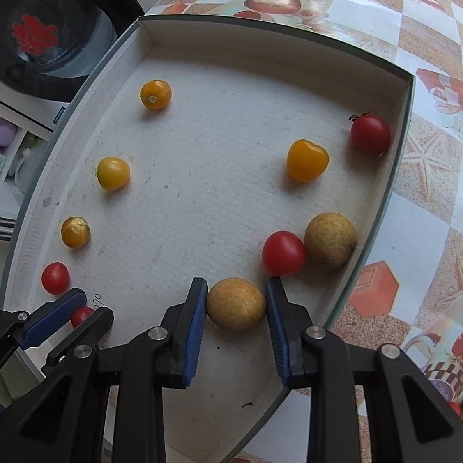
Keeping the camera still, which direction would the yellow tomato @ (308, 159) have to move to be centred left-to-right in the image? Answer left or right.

left

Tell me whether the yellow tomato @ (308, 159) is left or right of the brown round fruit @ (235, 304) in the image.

right

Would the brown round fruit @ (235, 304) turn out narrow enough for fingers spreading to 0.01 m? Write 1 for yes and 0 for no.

0

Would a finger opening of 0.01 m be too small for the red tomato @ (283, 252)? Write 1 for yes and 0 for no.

1

